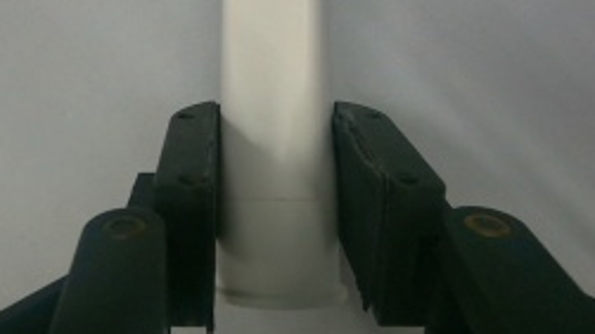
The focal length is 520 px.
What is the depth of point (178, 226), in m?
0.07
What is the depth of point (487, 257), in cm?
6.1
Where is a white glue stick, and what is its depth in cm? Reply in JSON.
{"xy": [273, 69], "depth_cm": 9.1}
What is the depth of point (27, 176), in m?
0.13
